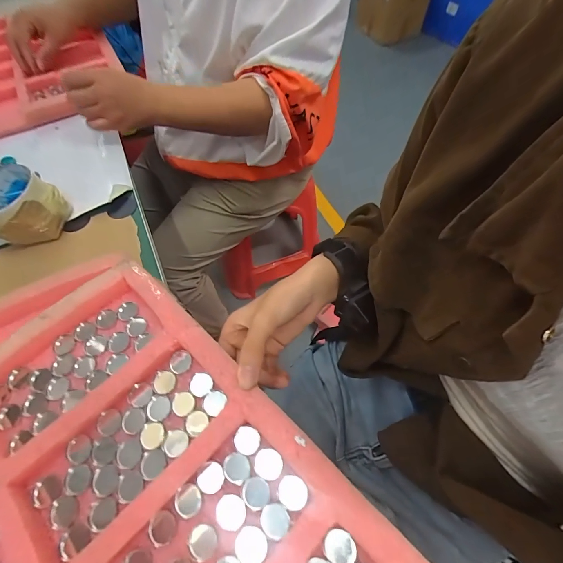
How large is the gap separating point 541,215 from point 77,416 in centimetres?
30.5

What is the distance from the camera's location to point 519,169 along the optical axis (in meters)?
0.17

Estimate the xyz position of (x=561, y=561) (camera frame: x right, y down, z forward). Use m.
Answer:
(0.165, 0.165, 0.187)

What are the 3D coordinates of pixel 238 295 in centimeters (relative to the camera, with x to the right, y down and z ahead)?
(-16.5, 5.4, 117.1)

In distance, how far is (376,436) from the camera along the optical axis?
14.27 inches

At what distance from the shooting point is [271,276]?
3.611ft

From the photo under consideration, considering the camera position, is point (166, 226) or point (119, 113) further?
point (166, 226)

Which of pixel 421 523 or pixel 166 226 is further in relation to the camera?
pixel 166 226

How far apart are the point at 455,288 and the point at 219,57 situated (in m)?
0.49

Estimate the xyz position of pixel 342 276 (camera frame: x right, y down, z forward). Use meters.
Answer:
(0.060, -0.004, 0.313)

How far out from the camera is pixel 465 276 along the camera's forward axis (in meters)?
0.21

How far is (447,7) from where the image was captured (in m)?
2.08

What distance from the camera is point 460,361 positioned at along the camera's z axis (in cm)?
23.9

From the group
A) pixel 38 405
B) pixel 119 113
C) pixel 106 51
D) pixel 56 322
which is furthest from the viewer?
pixel 106 51

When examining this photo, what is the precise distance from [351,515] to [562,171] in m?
0.21

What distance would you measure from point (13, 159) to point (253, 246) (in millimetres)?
820

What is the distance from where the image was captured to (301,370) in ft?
1.47

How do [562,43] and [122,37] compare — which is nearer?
[562,43]

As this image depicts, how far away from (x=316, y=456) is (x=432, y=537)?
10.24 inches

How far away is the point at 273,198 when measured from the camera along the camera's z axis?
2.348ft

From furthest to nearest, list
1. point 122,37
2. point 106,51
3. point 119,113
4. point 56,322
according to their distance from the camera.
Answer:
point 122,37
point 106,51
point 119,113
point 56,322

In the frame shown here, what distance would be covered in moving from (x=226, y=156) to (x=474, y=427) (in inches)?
23.62

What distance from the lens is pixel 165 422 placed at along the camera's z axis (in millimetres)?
230
